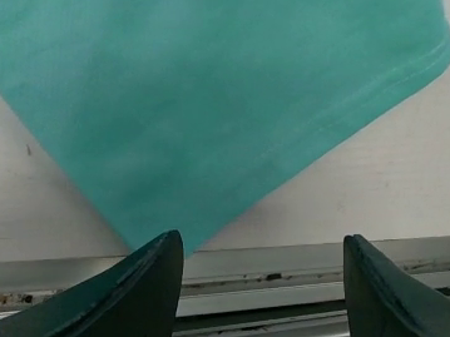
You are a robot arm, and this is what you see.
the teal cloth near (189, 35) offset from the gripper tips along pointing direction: 3 in
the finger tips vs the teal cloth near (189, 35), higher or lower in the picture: lower
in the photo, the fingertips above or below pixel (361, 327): above
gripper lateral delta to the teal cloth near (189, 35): 1 in to the left
